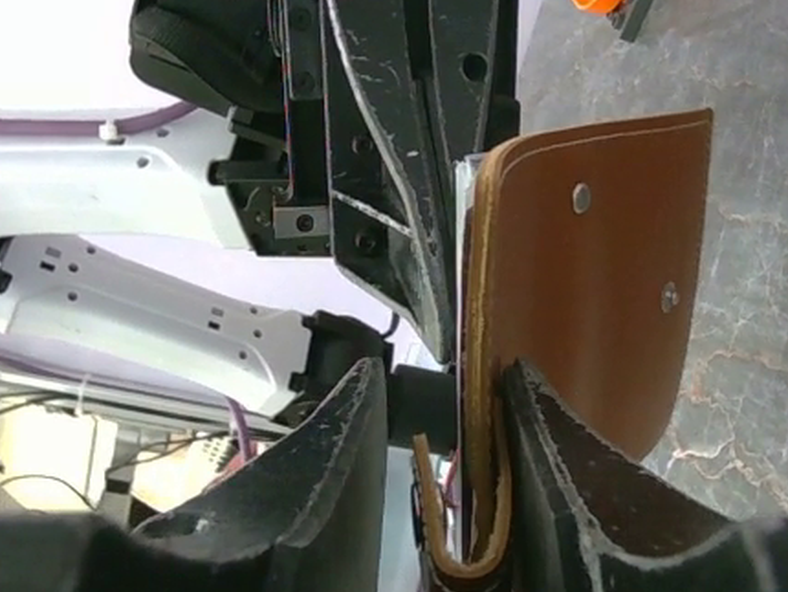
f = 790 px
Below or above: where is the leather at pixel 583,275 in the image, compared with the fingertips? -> Above
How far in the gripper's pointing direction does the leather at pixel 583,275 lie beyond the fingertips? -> Roughly 2.6 centimeters
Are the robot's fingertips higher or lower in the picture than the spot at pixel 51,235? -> Lower
